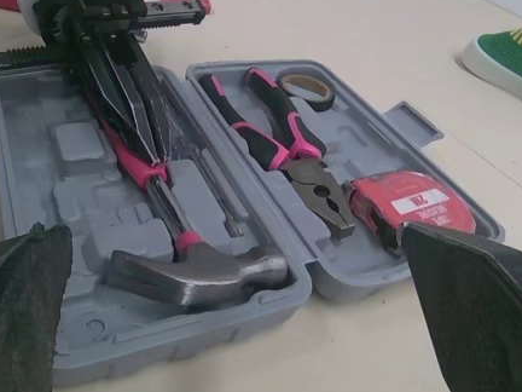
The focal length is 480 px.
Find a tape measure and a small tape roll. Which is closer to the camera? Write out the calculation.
Tape measure: pixel (387, 200), depth ≈ 25.3 cm
Small tape roll: pixel (293, 81), depth ≈ 35.9 cm
Compare the depths: 25.3 < 35.9
Closer to the camera: tape measure
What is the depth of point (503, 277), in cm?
6.7
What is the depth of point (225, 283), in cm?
19.7
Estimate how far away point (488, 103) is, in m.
0.426
